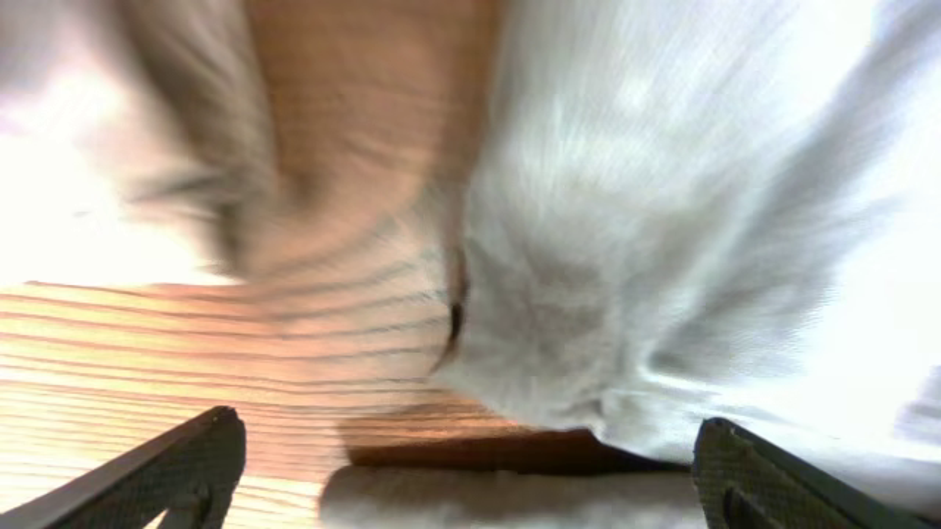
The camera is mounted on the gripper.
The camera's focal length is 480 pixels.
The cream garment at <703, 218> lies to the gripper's right.
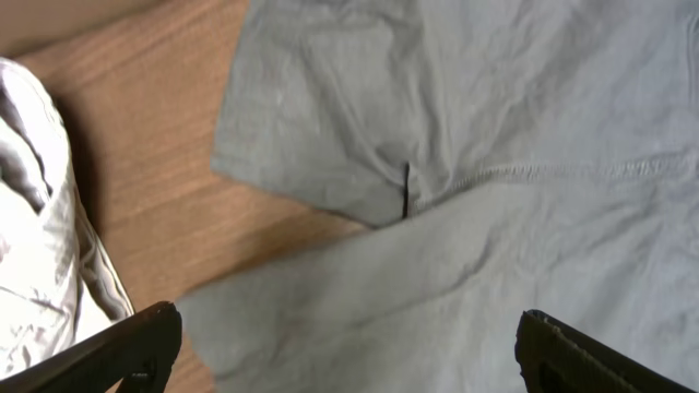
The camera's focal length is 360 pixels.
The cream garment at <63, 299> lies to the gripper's left.
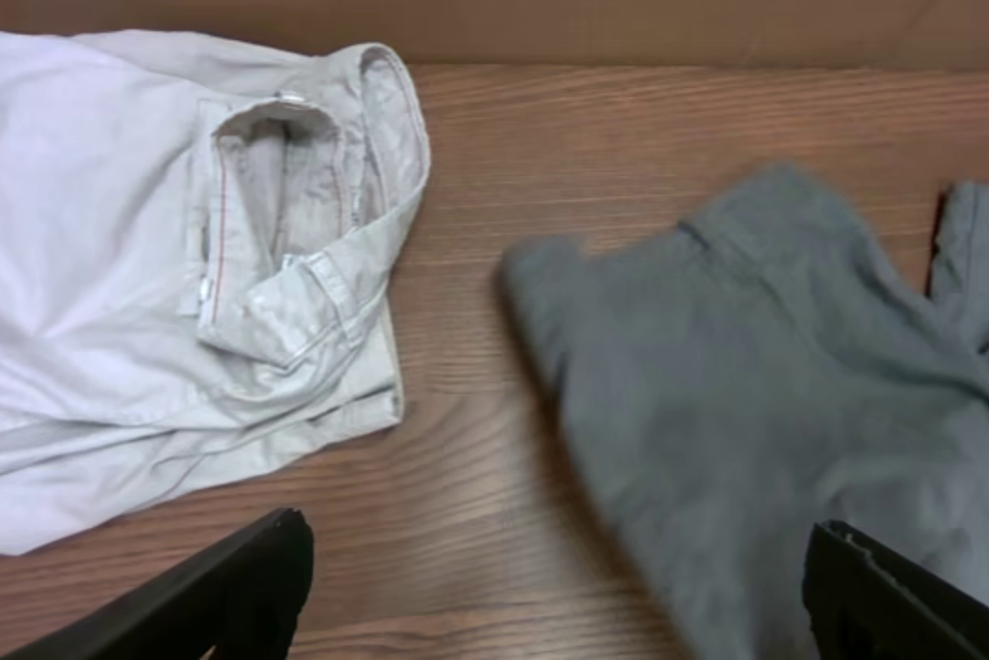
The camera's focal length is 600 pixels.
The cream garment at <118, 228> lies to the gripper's left.
